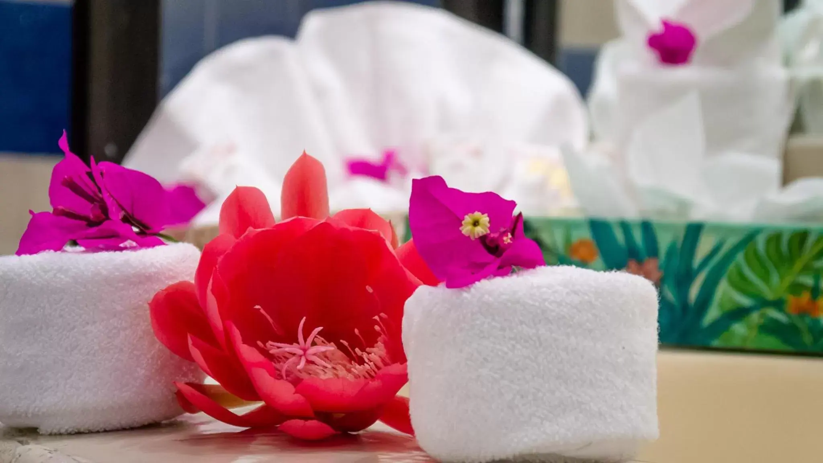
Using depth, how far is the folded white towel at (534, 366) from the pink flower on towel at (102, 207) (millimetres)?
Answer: My estimate is 203 millimetres.
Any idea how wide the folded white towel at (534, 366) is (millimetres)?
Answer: Somewhere near 85 millimetres.
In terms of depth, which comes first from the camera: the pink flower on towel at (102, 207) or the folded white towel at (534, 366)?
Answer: That would be the folded white towel.
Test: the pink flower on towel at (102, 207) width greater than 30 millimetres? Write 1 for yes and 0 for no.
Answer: 1
